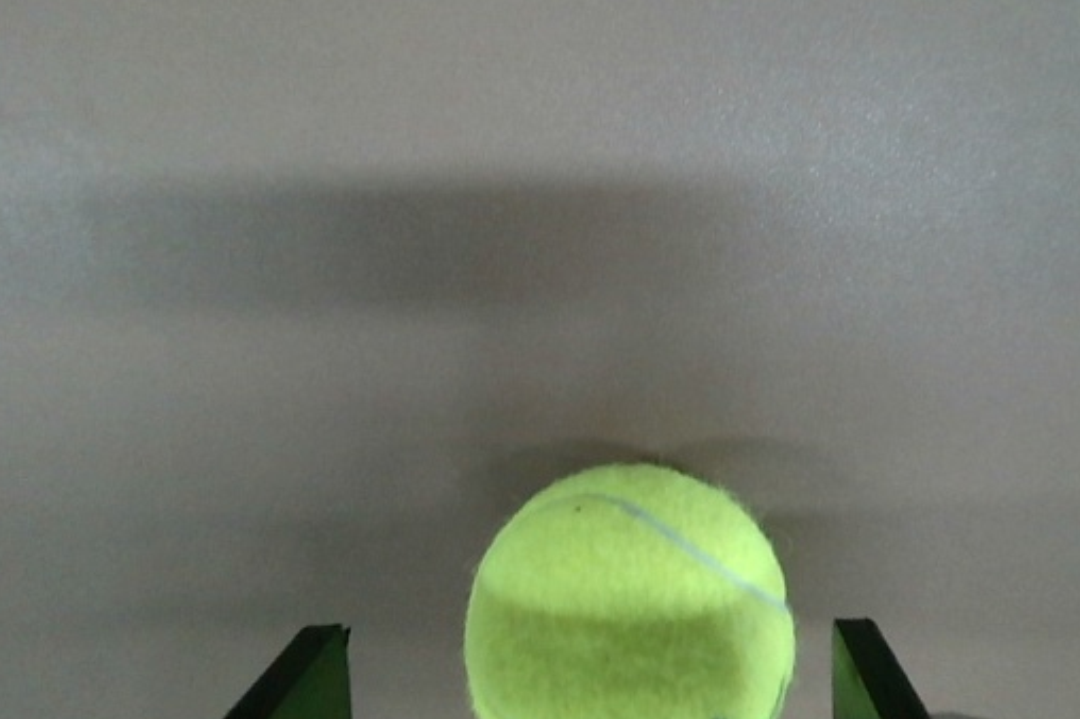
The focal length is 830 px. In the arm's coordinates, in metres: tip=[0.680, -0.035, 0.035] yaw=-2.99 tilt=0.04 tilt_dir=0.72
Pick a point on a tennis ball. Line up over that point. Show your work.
Tennis ball: pixel (632, 637)
Spot straight below the gripper: (590, 636)
Error right in the image ≈ 0.009 m
Error up in the image ≈ 0.007 m
Image right, in the arm's axes = (cos(yaw), sin(yaw)) = (cos(-2.99), sin(-2.99)) = (-0.989, -0.151)
Image up, in the arm's axes = (-sin(yaw), cos(yaw)) = (0.151, -0.989)
Move = error right × image right + error up × image up = 0.009 × (-0.989, -0.151) + 0.007 × (0.151, -0.989) = (-0.008, -0.008) m
Goal = tip + move = (0.680, -0.035) + (-0.008, -0.008) = (0.672, -0.043) m
Length of the move = √((-0.008)² + (-0.008)²) = 0.011 m
Lined up already (within 0.02 m)? 0.011 < 0.02, so yes
